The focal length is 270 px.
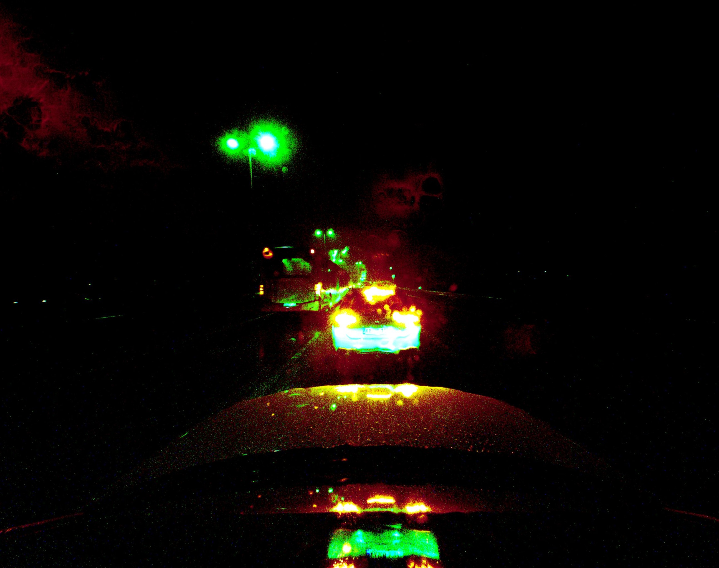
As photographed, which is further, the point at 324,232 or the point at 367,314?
the point at 324,232

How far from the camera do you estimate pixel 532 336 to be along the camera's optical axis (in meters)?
7.37

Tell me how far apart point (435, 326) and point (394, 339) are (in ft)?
16.7

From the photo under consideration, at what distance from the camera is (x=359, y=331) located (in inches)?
190

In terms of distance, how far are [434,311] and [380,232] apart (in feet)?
33.0

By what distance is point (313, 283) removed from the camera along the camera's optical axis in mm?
10981

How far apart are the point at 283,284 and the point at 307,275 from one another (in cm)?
102

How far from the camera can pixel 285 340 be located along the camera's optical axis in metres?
10.9

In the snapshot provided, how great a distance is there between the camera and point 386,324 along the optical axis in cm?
485

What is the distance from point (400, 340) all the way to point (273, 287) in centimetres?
764

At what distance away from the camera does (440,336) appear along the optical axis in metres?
7.63

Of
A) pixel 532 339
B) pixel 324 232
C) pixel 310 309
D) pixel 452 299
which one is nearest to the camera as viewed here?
pixel 532 339

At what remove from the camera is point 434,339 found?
7.24 meters

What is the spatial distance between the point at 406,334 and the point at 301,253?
7.30 m

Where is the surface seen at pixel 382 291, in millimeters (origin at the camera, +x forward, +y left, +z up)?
(5221, -353, -176)

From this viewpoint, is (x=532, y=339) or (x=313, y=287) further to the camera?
(x=313, y=287)

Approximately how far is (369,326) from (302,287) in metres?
6.67

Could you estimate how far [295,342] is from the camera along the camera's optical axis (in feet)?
35.6

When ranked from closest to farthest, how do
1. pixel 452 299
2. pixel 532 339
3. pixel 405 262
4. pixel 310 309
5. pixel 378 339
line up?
pixel 378 339
pixel 532 339
pixel 310 309
pixel 452 299
pixel 405 262

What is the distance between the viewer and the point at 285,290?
431 inches

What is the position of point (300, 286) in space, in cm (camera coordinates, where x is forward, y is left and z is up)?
(1095, 259, -18)

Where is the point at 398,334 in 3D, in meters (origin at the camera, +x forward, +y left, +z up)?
(4.79, -0.61, -0.91)

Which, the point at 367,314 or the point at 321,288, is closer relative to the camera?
the point at 367,314
